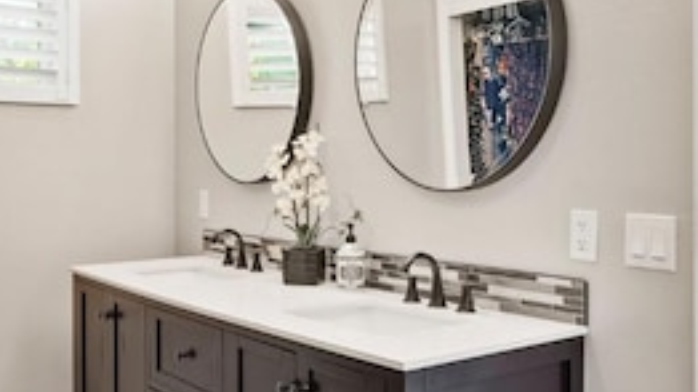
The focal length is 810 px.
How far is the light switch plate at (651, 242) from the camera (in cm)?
173.7
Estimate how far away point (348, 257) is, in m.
2.473
